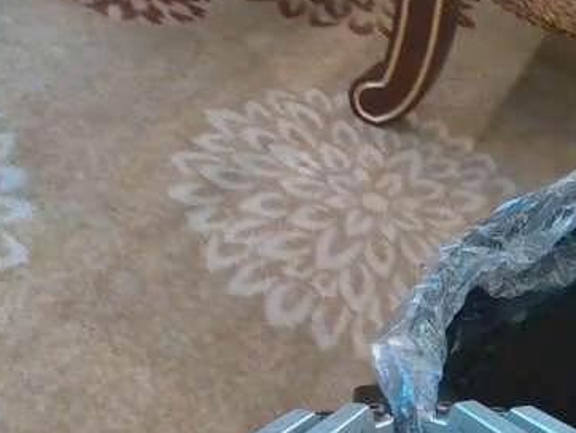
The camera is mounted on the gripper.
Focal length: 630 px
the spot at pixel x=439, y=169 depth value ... 80.8 centimetres
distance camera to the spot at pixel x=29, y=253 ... 58.5 centimetres
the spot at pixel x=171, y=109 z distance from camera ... 77.4 centimetres
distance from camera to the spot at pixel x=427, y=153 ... 82.8 centimetres
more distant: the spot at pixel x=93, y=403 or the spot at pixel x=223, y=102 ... the spot at pixel x=223, y=102
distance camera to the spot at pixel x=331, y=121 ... 82.9 centimetres
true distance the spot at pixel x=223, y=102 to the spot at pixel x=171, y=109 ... 6.8 centimetres
